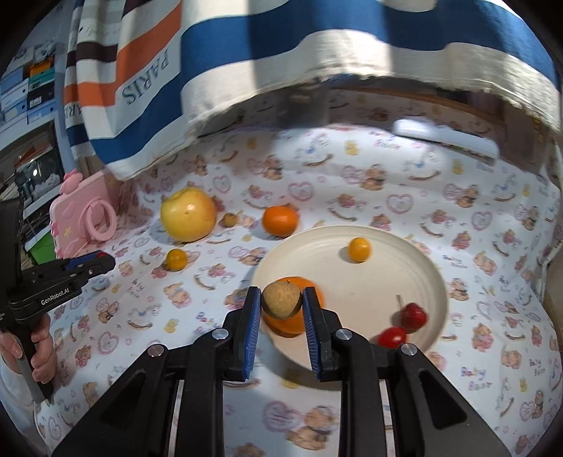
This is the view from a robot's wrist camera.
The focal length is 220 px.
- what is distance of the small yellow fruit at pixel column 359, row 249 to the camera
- 23.2 cm.
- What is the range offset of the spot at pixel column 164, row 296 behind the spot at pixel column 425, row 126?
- 4.5 cm.
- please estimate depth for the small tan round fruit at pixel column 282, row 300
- 11.3 cm.
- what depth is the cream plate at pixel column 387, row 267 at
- 22.7 cm.
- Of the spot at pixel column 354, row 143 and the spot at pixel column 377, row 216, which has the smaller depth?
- The spot at pixel column 354, row 143.
